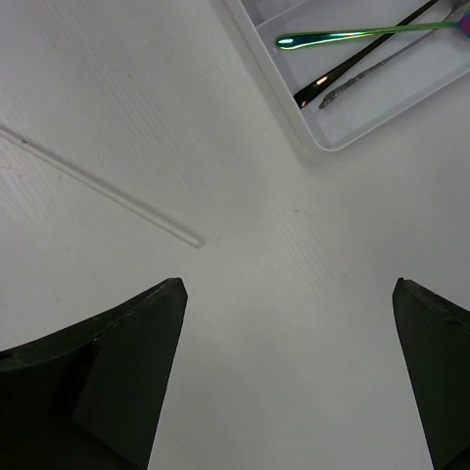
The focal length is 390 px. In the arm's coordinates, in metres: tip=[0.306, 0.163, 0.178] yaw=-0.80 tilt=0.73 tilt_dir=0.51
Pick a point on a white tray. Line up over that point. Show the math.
White tray: at (441, 59)
Going straight down, the gripper lands at: (242, 225)
Gap right in the image ≈ 0.171 m
Gap up in the image ≈ 0.138 m
Image right, in the arm's axes = (cos(yaw), sin(yaw)) = (cos(-0.80), sin(-0.80)) = (0.697, -0.717)
Image up, in the arm's axes = (-sin(yaw), cos(yaw)) = (0.717, 0.697)
Move = gap right * image right + gap up * image up = 0.171 * (0.697, -0.717) + 0.138 * (0.717, 0.697) = (0.218, -0.026) m
Goal = tip + move = (0.306, 0.163) + (0.218, -0.026) = (0.524, 0.137) m
Distance to move = sqrt(0.218^2 + (-0.026)^2) = 0.220 m
Lined up before moving (within 0.02 m)? 0.220 >= 0.02, so no
